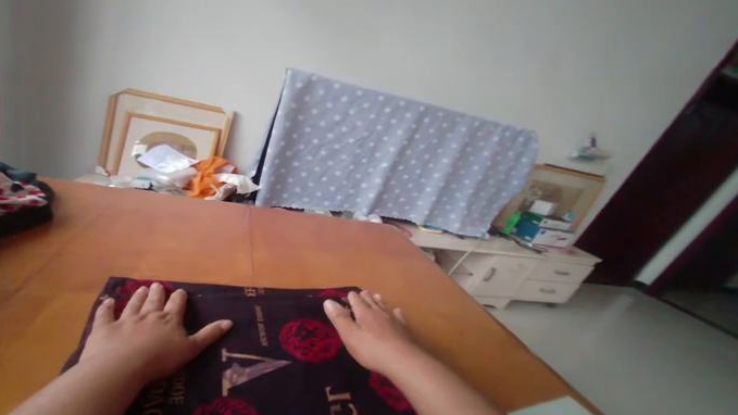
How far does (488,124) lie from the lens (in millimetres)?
1695

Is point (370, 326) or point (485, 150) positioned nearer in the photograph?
point (370, 326)

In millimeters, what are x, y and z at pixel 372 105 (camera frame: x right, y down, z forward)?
(4, -557, 1396)

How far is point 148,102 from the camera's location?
126.7 cm

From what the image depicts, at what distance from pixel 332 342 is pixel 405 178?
1.306 meters

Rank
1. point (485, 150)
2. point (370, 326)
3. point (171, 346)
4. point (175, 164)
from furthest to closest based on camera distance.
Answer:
point (485, 150)
point (175, 164)
point (370, 326)
point (171, 346)

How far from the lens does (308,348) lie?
0.436 meters

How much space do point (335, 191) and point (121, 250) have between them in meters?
1.084

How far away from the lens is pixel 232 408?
1.086 ft

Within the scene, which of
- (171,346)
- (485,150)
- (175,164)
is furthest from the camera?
(485,150)

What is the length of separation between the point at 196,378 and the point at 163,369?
0.047 meters

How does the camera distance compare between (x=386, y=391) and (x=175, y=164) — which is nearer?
(x=386, y=391)

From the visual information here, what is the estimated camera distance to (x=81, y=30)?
1.206 m

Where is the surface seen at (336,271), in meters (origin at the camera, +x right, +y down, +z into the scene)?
(-0.069, 0.160, 0.674)

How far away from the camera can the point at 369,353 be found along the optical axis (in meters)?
0.381

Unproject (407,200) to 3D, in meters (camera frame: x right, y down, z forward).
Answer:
(0.172, -0.057, 1.763)

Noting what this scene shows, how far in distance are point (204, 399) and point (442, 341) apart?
351 millimetres

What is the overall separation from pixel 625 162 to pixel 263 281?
2.724 m

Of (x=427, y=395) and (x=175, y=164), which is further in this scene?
(x=175, y=164)

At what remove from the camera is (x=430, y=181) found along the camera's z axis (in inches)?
69.11

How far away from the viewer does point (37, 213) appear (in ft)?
1.717

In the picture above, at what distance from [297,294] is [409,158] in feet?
4.016

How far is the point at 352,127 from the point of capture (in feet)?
4.655
